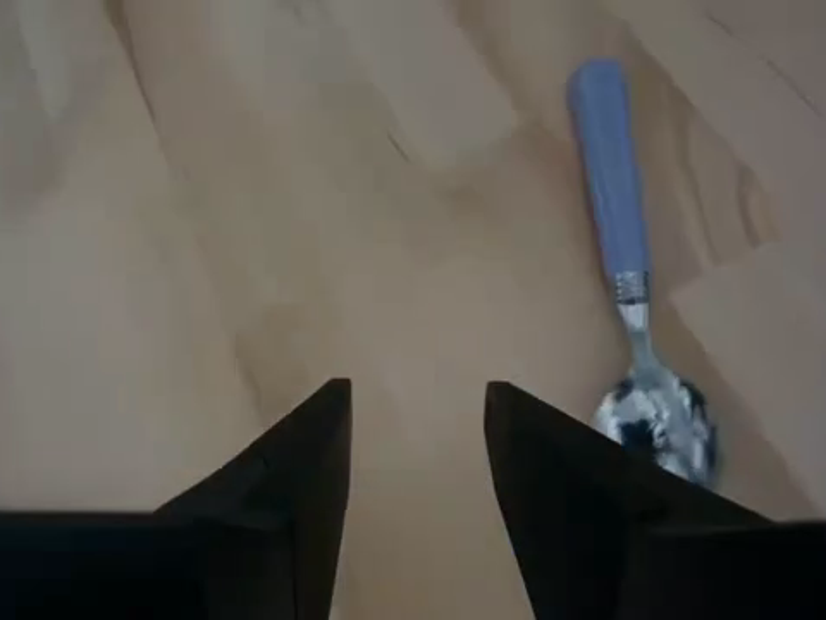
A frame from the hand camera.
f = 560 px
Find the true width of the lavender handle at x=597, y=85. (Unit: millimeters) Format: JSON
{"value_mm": 16}
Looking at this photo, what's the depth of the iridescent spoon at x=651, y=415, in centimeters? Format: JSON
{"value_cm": 16.5}
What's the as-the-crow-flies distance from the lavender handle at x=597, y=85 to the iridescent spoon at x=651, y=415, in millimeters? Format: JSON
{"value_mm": 118}
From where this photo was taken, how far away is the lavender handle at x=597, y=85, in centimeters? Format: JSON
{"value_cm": 20.0}
